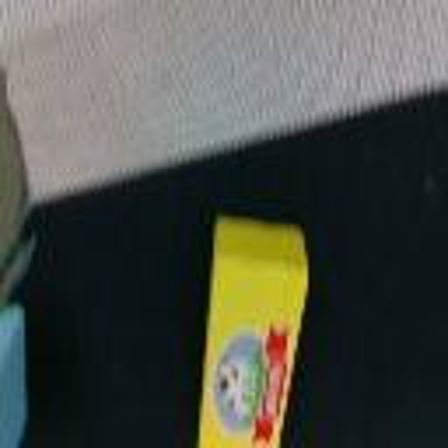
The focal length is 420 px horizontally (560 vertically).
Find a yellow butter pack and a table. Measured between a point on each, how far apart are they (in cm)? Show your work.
Yellow butter pack: pixel (260, 334), depth ≈ 16.6 cm
Table: pixel (376, 264), depth ≈ 17.7 cm
Offset in the image plane ≈ 5.2 cm
Depth offset = 17.7 − 16.6 = 1.1 cm
Straight-line distance = √(offset in the image plane² + depth offset²) = √(5.2² + 1.1²) = 5.3 cm
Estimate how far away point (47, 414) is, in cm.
20.9
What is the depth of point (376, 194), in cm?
16.6
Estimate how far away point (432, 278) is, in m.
0.179
